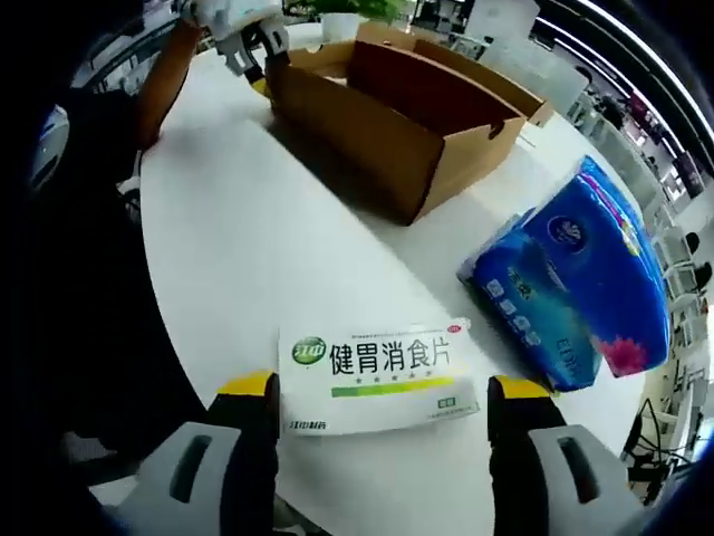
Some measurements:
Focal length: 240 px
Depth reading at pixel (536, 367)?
15.3 centimetres
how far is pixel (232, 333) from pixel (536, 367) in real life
24.3 centimetres
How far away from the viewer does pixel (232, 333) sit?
14.3 centimetres
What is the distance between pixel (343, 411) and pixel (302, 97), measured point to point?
27.2 centimetres
